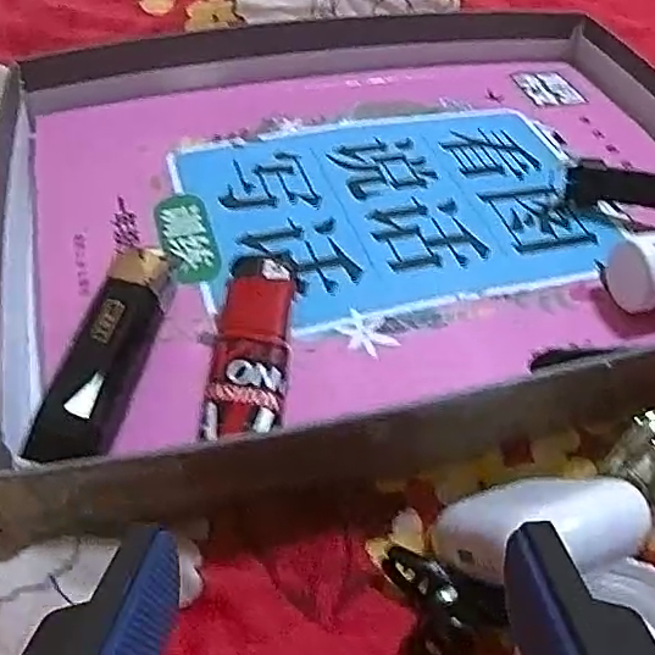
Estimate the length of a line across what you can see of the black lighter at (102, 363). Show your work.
Actual size ≈ 2.2 cm
Endpoints: (68, 347), (138, 380)
Apparent size = √((138 - 68)² + (380 - 347)²) = 77 px
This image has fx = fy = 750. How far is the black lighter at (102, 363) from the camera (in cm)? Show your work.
Distance = focal length × actual size / apparent size = 750 × 2.2 / 77 = 21.4 cm
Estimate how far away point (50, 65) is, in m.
0.31
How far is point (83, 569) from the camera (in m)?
0.18
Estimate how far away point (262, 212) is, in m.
0.28
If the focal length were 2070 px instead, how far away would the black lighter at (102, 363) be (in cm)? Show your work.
Distance = focal length × actual size / apparent size = 2070 × 2.2 / 77 = 59.1 cm
